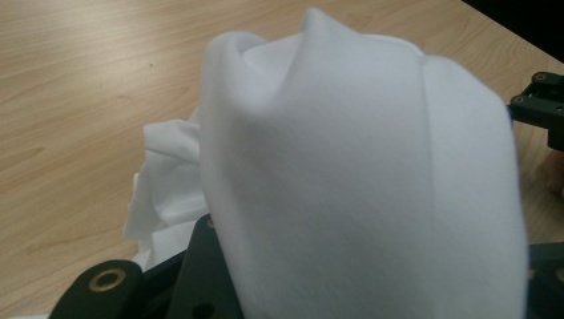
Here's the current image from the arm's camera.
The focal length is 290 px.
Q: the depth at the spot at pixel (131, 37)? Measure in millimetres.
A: 237 millimetres.
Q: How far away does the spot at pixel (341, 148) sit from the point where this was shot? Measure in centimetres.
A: 5.5 centimetres.
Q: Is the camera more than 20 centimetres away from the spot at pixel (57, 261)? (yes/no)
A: No.
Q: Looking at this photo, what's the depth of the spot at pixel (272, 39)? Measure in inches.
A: 10.6 inches.
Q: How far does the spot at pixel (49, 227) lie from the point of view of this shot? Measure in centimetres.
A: 14.9 centimetres.
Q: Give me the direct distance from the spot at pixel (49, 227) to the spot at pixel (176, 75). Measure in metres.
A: 0.132 metres.
